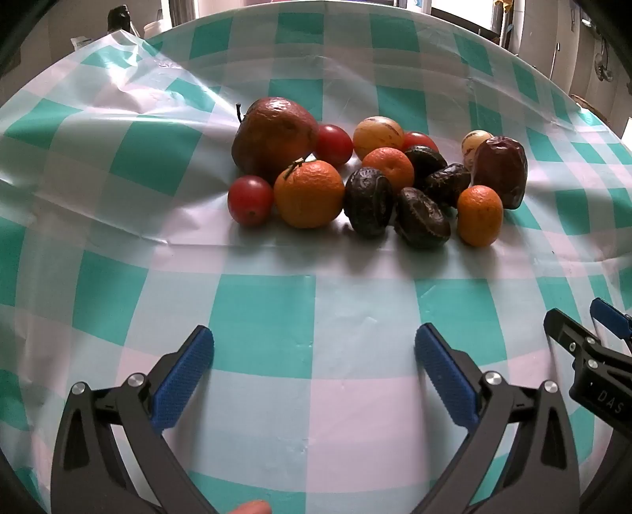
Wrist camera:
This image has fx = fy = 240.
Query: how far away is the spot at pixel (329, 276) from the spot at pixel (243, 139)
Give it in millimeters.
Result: From the spot at pixel (243, 139) to the spot at pixel (329, 276) it is 110 mm.
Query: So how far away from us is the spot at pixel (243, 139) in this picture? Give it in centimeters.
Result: The distance from the camera to the spot at pixel (243, 139) is 14.9 cm.
